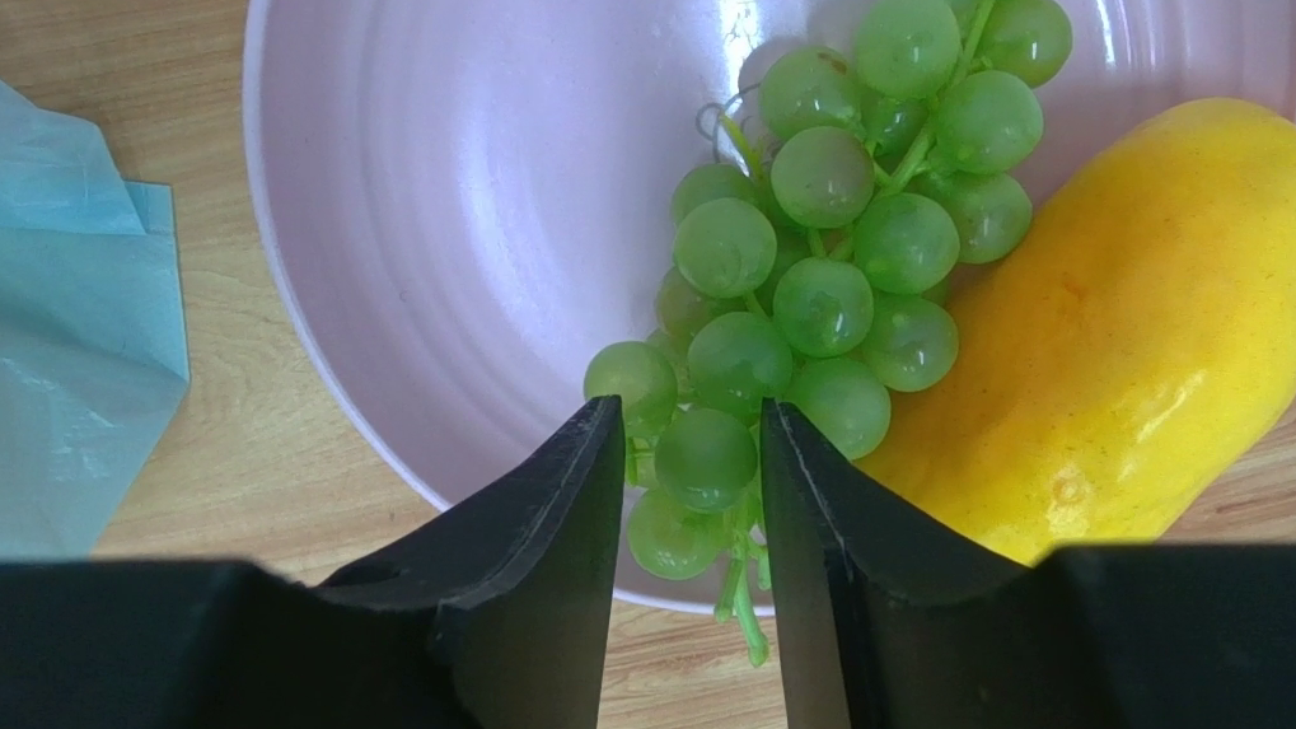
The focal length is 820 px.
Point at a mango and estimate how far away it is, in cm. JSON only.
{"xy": [1140, 325], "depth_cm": 13.4}
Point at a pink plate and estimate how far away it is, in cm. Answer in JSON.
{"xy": [511, 15], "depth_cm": 15.9}
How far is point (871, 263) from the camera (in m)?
0.146
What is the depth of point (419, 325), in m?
0.174
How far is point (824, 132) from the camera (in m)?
0.146
